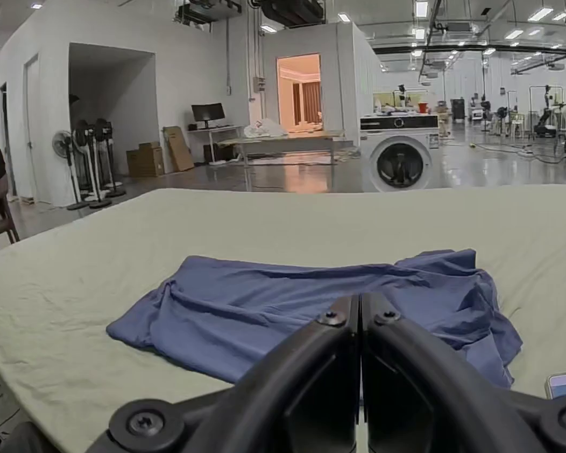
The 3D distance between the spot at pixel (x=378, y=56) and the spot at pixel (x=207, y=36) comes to 4.57 metres.
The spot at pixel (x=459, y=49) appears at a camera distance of 6.05 metres.
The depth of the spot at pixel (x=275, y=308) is 0.54 metres.
